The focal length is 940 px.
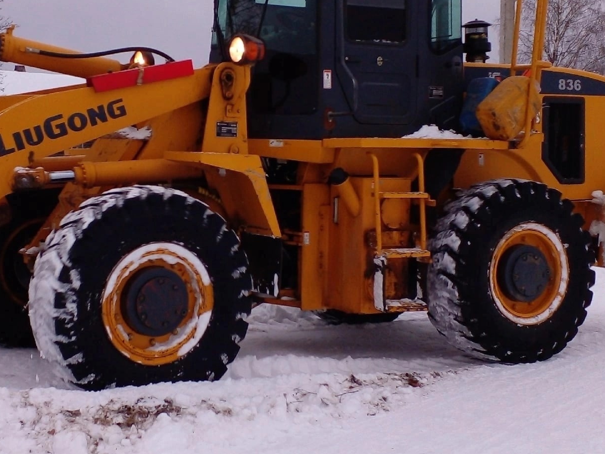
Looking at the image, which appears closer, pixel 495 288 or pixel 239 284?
pixel 239 284

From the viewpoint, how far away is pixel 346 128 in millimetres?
6166

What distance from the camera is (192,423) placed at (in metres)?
4.51

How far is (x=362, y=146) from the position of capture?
609 centimetres

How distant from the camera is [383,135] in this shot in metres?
6.35

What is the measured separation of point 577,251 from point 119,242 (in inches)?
135

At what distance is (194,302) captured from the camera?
5.23 m

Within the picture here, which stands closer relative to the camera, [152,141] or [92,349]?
[92,349]

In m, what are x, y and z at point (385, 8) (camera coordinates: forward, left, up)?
(6.29, -0.55, 1.46)

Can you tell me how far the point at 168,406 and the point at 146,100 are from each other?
192 centimetres

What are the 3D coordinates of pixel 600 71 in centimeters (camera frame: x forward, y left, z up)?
(4149, -1288, 675)

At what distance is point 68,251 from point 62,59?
5.68 ft

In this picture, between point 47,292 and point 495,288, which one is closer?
point 47,292

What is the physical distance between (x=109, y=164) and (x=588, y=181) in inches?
153

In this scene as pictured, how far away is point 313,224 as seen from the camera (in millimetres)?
6284

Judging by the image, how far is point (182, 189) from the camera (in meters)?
6.11

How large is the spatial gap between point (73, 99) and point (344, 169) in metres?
1.89

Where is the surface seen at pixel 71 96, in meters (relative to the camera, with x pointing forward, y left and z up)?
(5.29, 1.32, 0.75)

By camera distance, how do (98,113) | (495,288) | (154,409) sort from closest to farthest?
(154,409) → (98,113) → (495,288)

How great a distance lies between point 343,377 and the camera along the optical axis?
5.62m

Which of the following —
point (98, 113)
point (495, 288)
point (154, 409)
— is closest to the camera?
point (154, 409)

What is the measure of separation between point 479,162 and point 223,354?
2763 millimetres

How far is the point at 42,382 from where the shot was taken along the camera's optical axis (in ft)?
18.4
